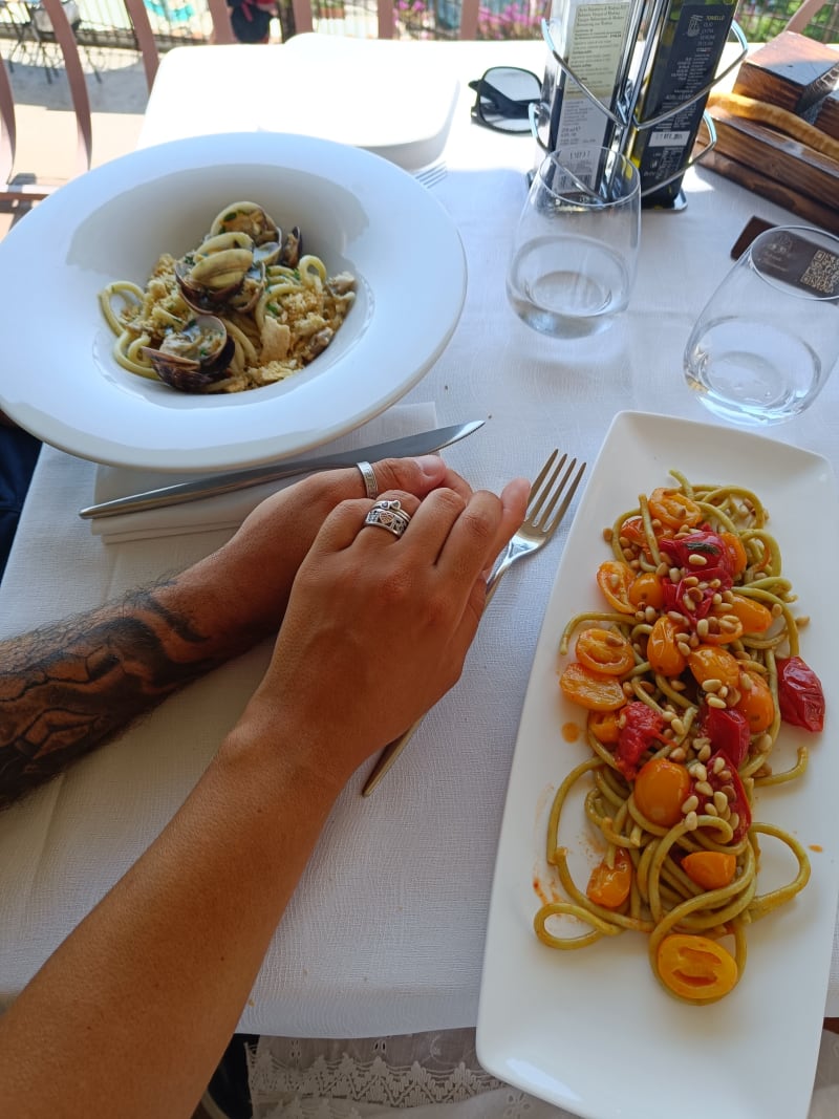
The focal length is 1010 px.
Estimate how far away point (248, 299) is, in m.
0.574
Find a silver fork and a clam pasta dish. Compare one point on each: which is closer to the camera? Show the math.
Silver fork: at (519, 545), depth ≈ 51.5 cm
Clam pasta dish: at (230, 309), depth ≈ 57.6 cm
Comparison: 51.5 < 57.6
Closer: silver fork
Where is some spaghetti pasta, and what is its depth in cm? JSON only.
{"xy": [682, 734], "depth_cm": 43.4}
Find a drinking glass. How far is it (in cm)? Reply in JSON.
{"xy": [576, 244], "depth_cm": 61.1}
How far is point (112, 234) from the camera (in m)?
0.608
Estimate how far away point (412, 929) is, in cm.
41.4
